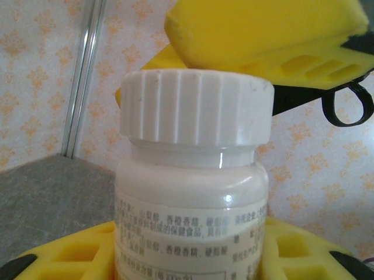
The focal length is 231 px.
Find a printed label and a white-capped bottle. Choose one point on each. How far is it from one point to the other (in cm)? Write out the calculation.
Printed label: at (187, 224), depth ≈ 4.7 cm
White-capped bottle: at (189, 198), depth ≈ 4.6 cm
Difference across the image ≈ 0.5 cm
Depth difference = 4.7 - 4.6 = 0.1 cm
Distance = sqrt(difference across the image^2 + depth difference^2) = sqrt(0.5^2 + 0.1^2) = 0.5 cm
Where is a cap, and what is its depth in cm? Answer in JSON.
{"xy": [195, 107], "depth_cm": 4.5}
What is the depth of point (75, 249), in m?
0.067
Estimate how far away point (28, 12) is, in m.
0.468
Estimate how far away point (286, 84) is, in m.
0.067
